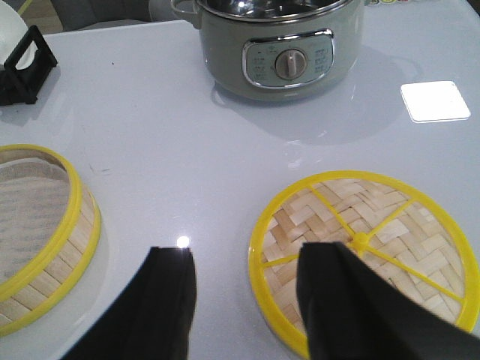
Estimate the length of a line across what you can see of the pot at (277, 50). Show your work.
Physical size ~ 22.5 cm
Edge pixels: (202, 50), (358, 50)
Size in the image = 358 - 202 = 156 px
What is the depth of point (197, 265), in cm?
40.8
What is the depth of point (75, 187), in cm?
41.6
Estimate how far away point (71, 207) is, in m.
0.40
